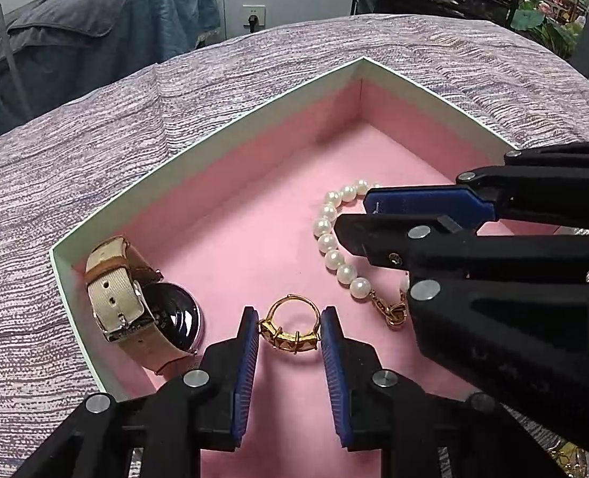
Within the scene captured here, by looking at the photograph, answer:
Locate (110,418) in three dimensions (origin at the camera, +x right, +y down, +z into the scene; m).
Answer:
(-0.042, 0.041, 0.058)

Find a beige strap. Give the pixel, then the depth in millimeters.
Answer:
[140, 309], 94 millimeters

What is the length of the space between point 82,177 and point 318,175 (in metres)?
0.164

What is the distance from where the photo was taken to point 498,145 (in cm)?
13.5

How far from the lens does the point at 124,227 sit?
0.439ft

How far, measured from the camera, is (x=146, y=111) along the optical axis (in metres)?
0.228

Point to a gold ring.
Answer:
[292, 325]

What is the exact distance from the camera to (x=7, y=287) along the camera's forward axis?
145 mm

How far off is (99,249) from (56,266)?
0.080 feet

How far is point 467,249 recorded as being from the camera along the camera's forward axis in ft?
0.234

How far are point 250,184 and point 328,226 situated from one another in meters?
0.049

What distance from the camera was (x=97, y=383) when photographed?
3.32 inches

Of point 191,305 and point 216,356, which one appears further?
point 191,305

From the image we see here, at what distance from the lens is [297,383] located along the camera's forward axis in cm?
13.0

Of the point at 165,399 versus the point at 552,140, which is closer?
the point at 165,399

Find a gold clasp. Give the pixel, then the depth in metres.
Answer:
[395,315], 0.141 metres

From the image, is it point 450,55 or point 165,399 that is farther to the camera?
point 450,55

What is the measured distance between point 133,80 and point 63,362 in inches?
10.13

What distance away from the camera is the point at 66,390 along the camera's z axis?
122 millimetres

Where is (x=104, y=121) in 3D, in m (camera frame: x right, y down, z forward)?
(-0.158, -0.097, 0.228)
